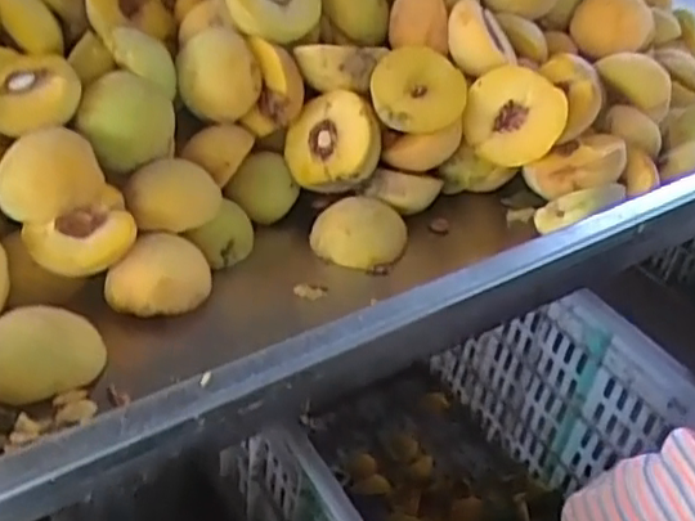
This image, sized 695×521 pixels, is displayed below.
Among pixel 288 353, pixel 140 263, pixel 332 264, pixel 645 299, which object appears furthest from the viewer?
pixel 645 299

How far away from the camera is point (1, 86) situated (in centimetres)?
50.3

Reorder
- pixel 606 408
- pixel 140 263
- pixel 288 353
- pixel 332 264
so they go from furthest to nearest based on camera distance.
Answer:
1. pixel 606 408
2. pixel 332 264
3. pixel 140 263
4. pixel 288 353

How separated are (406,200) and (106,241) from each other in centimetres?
21.8

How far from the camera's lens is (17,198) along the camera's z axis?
468 millimetres

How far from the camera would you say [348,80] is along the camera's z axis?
562 millimetres

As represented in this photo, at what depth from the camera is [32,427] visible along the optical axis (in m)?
0.393

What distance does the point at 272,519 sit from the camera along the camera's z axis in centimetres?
67.4

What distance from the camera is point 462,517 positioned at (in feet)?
2.616

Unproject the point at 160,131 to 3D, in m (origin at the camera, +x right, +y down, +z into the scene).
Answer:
(-0.124, -0.085, 0.519)

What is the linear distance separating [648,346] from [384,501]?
0.325m

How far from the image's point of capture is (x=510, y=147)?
0.566 m

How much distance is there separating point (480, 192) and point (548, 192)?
69mm

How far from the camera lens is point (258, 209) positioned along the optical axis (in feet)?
1.884

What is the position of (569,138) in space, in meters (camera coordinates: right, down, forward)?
(0.159, -0.088, 0.560)

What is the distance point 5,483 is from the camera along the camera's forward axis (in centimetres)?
31.6

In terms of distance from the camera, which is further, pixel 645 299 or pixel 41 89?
pixel 645 299

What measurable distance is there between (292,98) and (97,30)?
6.09 inches

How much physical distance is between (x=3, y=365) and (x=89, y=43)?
26.5cm

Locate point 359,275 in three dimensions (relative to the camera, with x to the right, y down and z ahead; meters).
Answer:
(0.008, 0.011, 0.540)

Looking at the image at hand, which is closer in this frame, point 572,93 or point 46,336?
point 46,336

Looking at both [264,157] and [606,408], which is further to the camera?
[606,408]

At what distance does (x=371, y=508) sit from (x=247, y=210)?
40.9 centimetres
